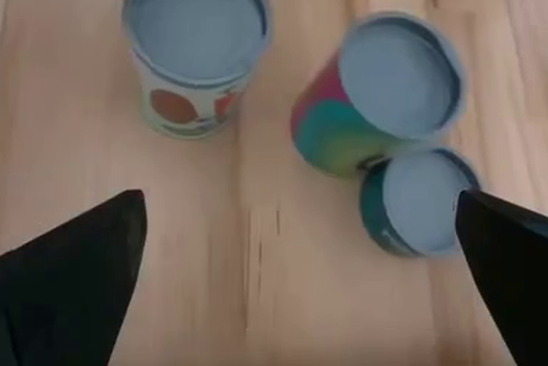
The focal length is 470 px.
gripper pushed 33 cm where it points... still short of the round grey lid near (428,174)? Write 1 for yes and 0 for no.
0
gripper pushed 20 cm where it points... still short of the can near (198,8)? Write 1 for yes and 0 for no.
0
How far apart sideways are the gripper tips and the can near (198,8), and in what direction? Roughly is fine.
Maybe 4 cm to the left.
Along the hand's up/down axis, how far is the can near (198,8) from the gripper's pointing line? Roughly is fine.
A correction of 3 cm up.
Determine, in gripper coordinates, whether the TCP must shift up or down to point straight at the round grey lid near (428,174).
You'd move down.
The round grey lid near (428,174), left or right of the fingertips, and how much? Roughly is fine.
I'd say 8 cm to the right.
